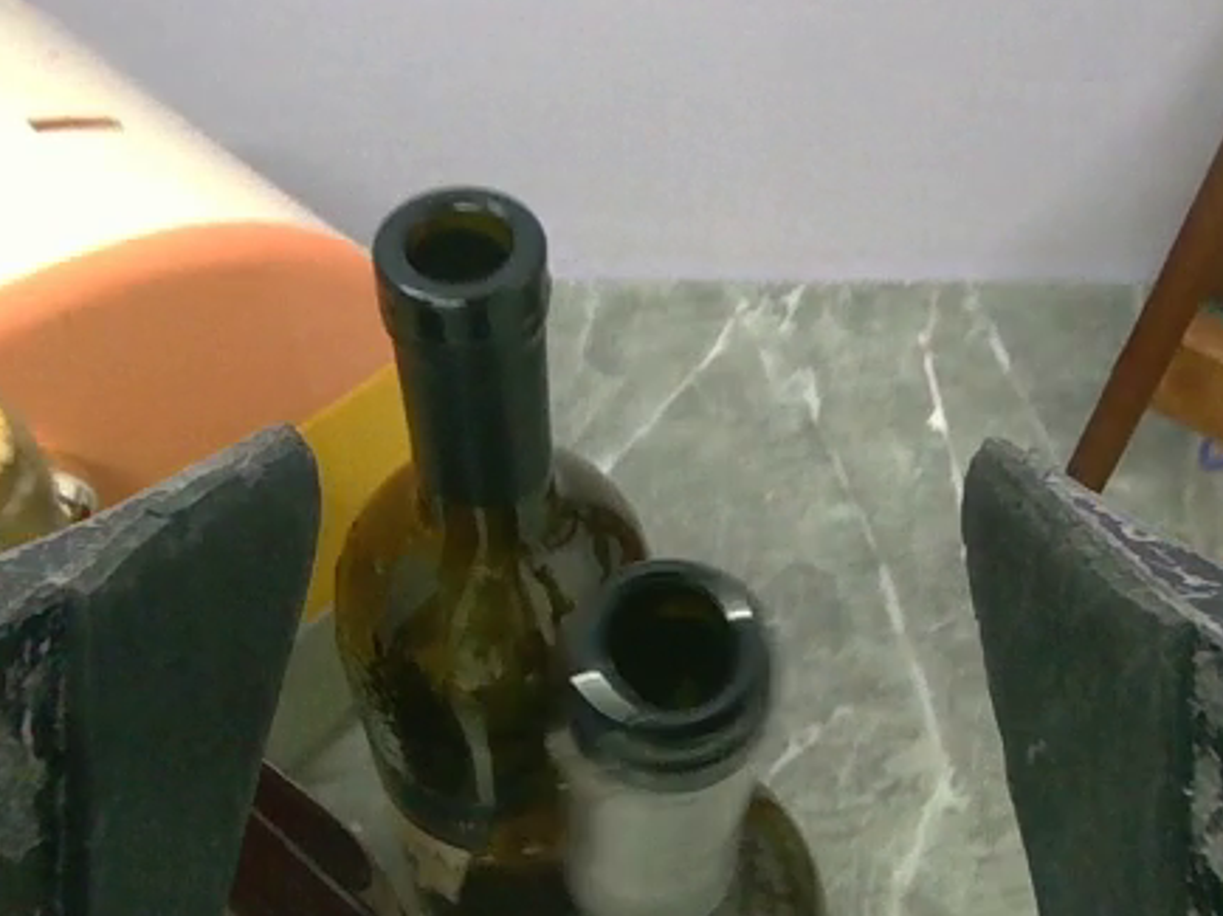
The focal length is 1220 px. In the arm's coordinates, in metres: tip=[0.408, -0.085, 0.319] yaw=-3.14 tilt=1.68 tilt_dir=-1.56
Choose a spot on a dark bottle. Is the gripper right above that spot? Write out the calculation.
Dark bottle: at (694, 883)
Where the gripper would land: (630, 556)
Offset right in the picture ≈ 0.012 m
Offset up in the picture ≈ -0.024 m
Picture right, in the arm's axes = (cos(yaw), sin(yaw)) = (cos(-3.14), sin(-3.14)) = (-1.000, -0.002)
Picture up, in the arm's axes = (-sin(yaw), cos(yaw)) = (0.002, -1.000)
Move = offset right · picture right + offset up · picture up = 0.012 · (-1.000, -0.002) + (-0.024) · (0.002, -1.000) = (-0.012, 0.024) m
Target = tip + move = (0.408, -0.085) + (-0.012, 0.024) = (0.396, -0.061) m
Length of the move = √((-0.012)² + 0.024²) = 0.027 m
Lined up (within 0.02 m)? 0.027 ≥ 0.02, so no
